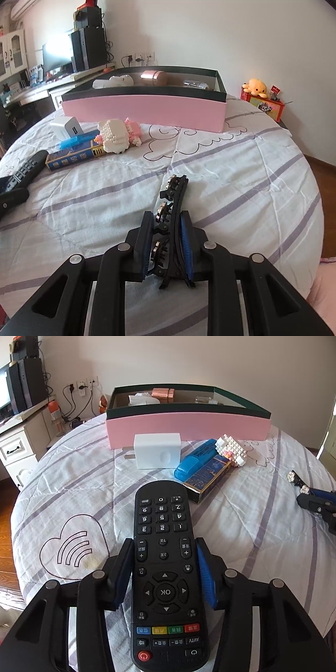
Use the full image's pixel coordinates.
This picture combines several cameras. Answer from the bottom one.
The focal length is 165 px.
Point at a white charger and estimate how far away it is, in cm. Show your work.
Position in the image: (157, 454)
Opposite edges: (134, 451), (181, 450)
Size in pixels = √((181 − 134)² + (451 − 450)²) = 47 px
Real size ≈ 4.8 cm
Distance = focal length × real size / size in pixels = 165 × 4.8 / 47 = 16.9 cm
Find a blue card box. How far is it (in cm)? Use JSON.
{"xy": [205, 481], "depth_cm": 15.0}
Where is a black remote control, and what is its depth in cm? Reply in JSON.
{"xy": [163, 565], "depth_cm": 9.9}
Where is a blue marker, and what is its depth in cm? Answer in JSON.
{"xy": [194, 461], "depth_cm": 17.2}
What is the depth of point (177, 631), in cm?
7.1
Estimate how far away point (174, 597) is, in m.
0.085
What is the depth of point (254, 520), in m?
0.133
